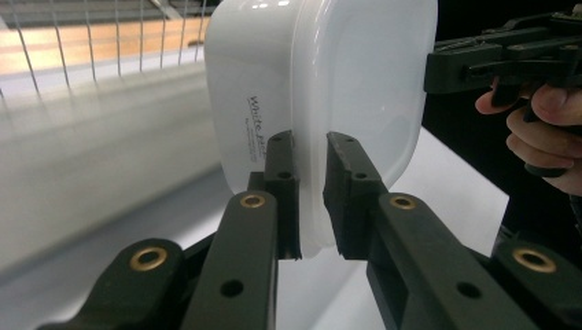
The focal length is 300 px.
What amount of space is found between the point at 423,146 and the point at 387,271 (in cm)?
47.4

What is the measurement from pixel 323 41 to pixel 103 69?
334mm

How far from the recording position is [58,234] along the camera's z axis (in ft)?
0.710

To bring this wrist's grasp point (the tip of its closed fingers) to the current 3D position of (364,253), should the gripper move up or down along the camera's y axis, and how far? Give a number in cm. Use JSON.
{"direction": "down", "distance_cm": 2.4}

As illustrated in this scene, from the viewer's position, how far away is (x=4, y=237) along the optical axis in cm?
20.3

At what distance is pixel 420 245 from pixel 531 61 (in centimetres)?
18.3

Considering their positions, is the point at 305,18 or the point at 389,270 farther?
the point at 305,18

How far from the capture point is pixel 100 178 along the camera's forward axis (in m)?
0.256

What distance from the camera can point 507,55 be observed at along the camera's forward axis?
0.183 meters

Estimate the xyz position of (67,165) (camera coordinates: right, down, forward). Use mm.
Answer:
(-190, 0, 252)

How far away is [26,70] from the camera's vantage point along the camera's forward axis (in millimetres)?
302

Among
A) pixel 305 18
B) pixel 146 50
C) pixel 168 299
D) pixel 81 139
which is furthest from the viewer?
pixel 146 50

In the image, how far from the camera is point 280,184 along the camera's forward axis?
82 mm

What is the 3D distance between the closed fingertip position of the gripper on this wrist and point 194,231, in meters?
0.193

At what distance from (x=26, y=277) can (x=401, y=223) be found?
25.6cm

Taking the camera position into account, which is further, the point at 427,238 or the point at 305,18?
the point at 305,18

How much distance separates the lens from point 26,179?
0.232 meters

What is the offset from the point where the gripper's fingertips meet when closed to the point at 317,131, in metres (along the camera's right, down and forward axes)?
(0.001, -0.016, 0.008)

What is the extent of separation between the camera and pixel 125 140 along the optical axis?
28.9cm

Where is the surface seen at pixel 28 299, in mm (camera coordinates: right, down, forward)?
(-174, 89, 196)

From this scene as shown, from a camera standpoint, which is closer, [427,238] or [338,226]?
[427,238]

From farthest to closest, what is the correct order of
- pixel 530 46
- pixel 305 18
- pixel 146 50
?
pixel 146 50, pixel 530 46, pixel 305 18

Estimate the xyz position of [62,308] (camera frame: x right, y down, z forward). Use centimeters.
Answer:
(-15.5, 9.7, 20.0)

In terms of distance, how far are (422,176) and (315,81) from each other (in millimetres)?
393

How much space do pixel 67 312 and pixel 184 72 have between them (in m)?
0.290

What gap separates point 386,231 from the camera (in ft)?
0.223

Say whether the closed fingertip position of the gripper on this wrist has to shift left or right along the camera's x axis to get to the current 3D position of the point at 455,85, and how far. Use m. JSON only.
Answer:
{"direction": "right", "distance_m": 0.094}
